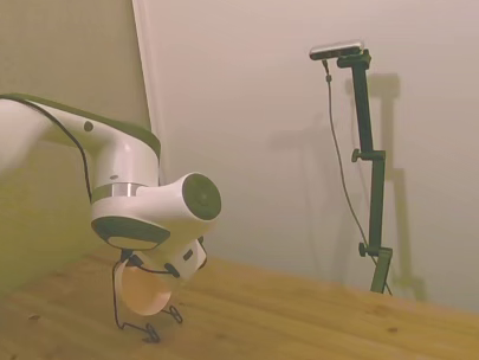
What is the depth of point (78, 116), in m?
0.604
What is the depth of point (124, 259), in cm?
88.9
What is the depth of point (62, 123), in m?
0.583
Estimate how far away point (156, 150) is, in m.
0.682
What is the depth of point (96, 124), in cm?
62.4
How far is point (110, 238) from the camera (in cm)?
63.2
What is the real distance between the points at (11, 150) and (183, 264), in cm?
35.4
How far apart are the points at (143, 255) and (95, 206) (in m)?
0.210
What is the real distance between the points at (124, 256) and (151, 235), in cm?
26.9
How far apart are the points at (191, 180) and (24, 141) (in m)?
0.226
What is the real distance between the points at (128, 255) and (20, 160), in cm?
40.1
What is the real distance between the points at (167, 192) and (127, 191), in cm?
5.4
